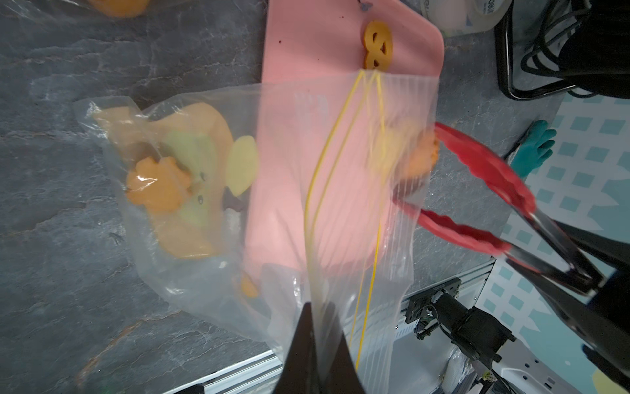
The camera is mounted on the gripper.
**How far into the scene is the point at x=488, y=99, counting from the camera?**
Approx. 14.7 in.

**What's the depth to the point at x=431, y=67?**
Approx. 10.9 in.

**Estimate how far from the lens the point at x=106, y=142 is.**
Approx. 6.1 in.

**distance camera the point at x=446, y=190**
Approx. 16.0 in.

